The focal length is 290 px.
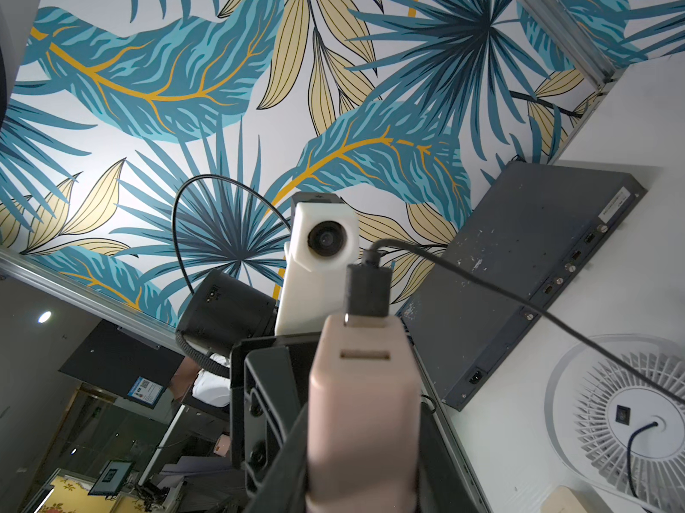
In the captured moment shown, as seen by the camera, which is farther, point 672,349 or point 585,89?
point 585,89

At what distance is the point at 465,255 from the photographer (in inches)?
25.03

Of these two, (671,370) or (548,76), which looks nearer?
(671,370)

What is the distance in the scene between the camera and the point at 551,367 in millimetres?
404

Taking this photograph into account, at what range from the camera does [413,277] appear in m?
0.74

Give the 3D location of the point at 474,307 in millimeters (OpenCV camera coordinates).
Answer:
(253, 90, 535)

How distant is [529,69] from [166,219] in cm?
84.8

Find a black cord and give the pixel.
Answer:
(466, 275)

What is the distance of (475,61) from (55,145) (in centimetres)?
85.5

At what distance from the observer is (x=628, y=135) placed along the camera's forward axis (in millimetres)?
462

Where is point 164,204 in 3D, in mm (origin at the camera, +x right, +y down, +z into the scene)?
(-376, -103, 639)

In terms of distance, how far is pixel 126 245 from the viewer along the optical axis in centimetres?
66.3

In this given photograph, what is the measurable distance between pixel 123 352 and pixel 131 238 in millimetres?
328

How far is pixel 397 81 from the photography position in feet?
1.94

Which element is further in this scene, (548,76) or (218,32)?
(548,76)

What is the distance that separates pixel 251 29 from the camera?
0.54m

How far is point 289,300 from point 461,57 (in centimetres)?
64.8

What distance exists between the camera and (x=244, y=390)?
0.17 m
